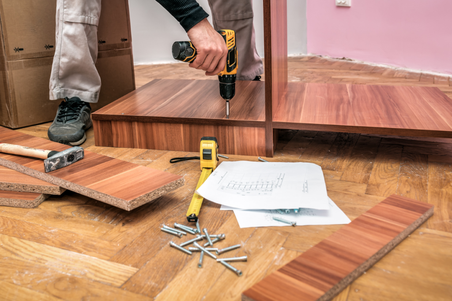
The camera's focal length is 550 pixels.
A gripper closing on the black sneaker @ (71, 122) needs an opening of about 0.1 metres.
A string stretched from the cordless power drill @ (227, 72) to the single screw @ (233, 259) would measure 0.5 metres.
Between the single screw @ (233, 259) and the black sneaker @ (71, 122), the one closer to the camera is the single screw.
